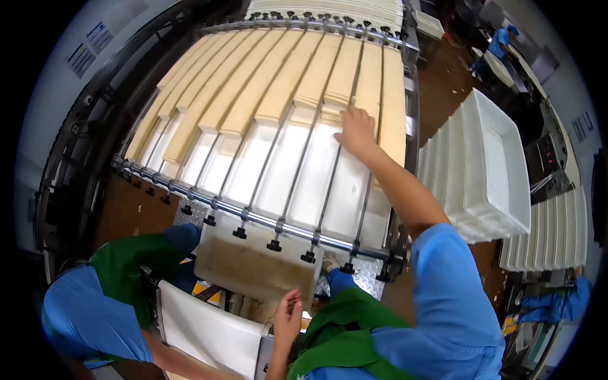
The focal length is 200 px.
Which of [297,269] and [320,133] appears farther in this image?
[297,269]

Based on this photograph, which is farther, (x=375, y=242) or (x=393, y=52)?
(x=393, y=52)

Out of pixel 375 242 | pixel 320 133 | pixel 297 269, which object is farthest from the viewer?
pixel 297 269

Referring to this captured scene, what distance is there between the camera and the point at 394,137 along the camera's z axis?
1.580 feet

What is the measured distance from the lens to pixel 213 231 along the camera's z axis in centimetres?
105.3

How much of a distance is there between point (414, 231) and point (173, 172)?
699 millimetres

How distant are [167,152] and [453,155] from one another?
1.203 meters

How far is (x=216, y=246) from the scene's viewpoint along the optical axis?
1.013 metres

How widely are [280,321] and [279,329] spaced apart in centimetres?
2.0

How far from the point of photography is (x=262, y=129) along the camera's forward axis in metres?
0.548

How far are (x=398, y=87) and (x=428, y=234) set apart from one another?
0.518m

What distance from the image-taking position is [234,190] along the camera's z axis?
515 mm

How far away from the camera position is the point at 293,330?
1.123ft

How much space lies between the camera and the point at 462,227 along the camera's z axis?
69.5 cm

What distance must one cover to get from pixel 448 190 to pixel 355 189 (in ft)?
1.785

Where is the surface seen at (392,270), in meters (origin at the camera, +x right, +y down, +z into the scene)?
(0.207, 0.183, 0.434)

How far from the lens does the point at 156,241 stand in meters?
0.633

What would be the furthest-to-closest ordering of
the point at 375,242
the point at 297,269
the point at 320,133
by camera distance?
the point at 297,269, the point at 320,133, the point at 375,242

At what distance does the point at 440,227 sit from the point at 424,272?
8.2cm

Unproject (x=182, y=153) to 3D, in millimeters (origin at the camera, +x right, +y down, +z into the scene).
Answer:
(-407, -142, 510)

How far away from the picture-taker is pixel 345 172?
52.0 centimetres

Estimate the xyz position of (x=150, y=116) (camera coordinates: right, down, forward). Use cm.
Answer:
(-68.2, -34.9, 56.2)
